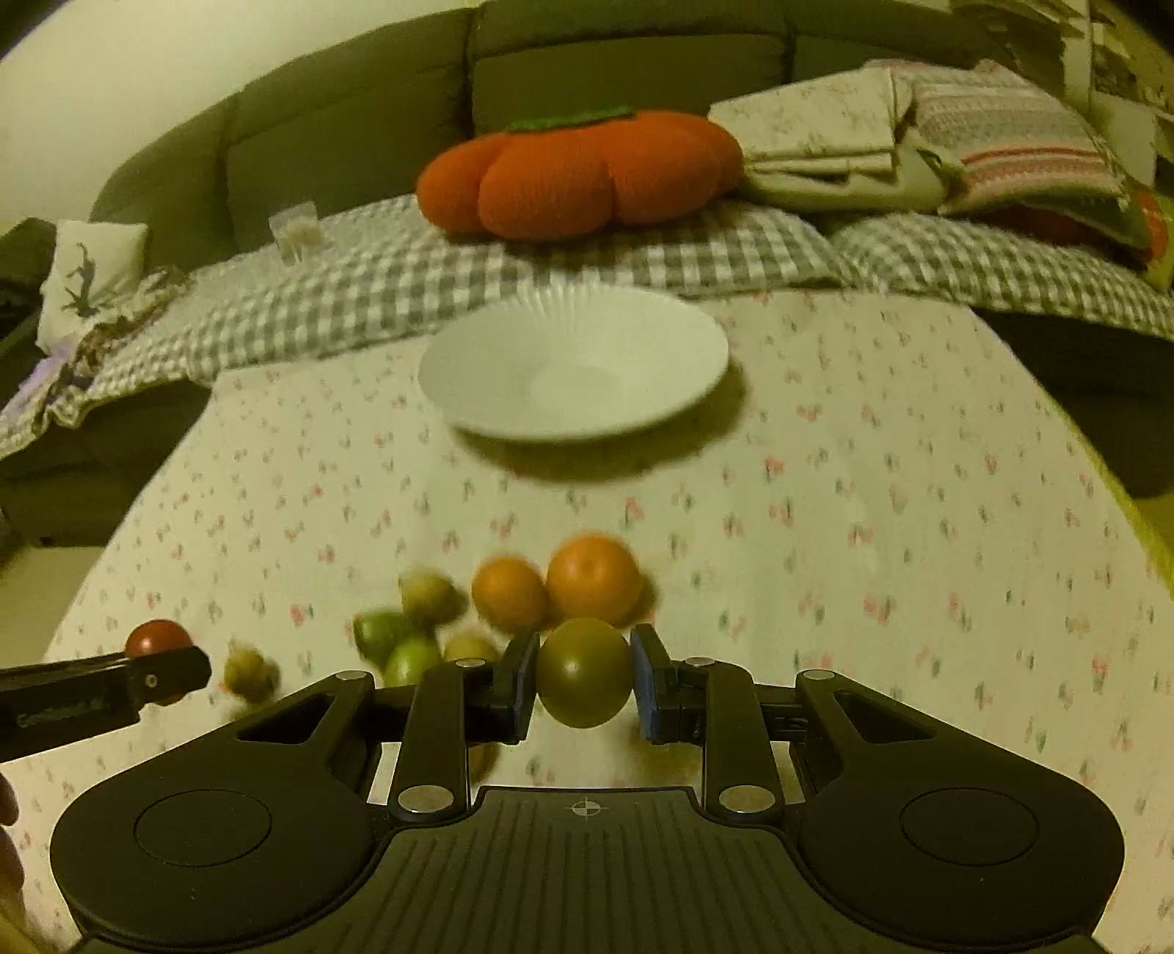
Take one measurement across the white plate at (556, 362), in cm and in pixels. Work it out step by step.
True span ≈ 20.7 cm
Edges: (419, 370), (727, 352)
Apparent span = √((727 − 419)² + (370 − 352)²) = 309 px
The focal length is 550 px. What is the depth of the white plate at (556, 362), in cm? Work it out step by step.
Depth = focal length × true span ÷ apparent span = 550 × 20.7 ÷ 309 = 36.8 cm
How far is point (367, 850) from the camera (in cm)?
4.6
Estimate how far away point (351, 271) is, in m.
0.510
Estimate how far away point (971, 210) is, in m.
0.477
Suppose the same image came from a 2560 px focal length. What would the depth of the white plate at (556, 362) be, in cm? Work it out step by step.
Depth = focal length × true span ÷ apparent span = 2560 × 20.7 ÷ 309 = 171.5 cm
